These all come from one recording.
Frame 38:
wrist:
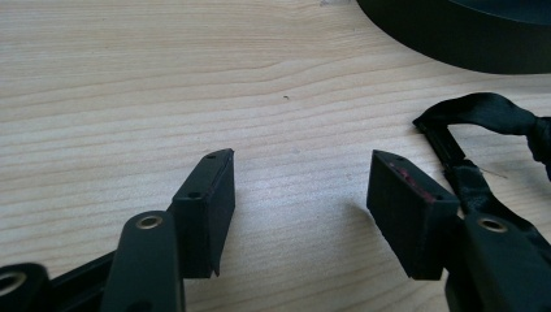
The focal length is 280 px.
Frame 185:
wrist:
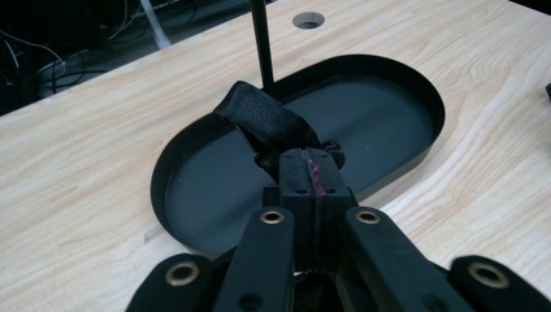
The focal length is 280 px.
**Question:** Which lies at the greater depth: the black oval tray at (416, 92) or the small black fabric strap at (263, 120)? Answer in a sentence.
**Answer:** I think the black oval tray.

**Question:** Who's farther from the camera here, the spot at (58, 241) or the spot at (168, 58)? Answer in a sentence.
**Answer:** The spot at (168, 58) is further away.

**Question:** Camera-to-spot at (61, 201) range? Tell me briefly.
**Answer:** Close to 28.5 centimeters.

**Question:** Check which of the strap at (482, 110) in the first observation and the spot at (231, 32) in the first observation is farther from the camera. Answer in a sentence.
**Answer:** I think the spot at (231, 32) in the first observation.

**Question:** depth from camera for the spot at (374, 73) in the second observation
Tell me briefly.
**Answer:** Roughly 33.7 centimeters from the viewpoint.

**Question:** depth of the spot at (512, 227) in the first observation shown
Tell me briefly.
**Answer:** Around 6.2 centimeters.

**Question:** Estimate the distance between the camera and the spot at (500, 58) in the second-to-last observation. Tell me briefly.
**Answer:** Maybe 14.7 centimeters.

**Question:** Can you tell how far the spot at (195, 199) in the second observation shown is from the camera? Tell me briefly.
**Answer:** About 27.0 centimeters from the camera.

